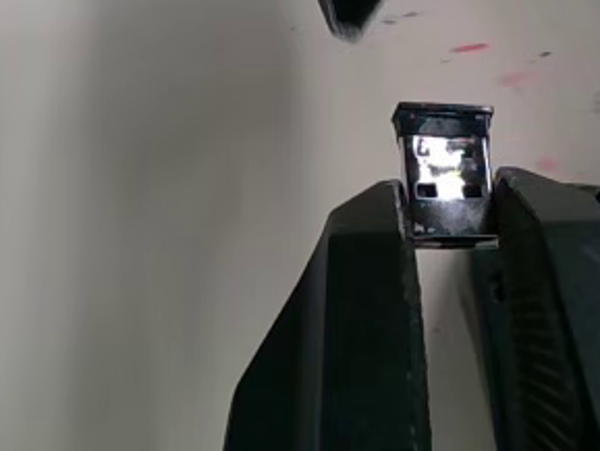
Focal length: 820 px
What's the distance to the receiver at 447,175 from the camera position (centimeters)? Tell me briefly.
Answer: The depth is 10.4 centimetres.
Could you tell me the width of the receiver at 447,175 (centimeters)? Tell me briefly.
Answer: Around 1.1 centimetres across.
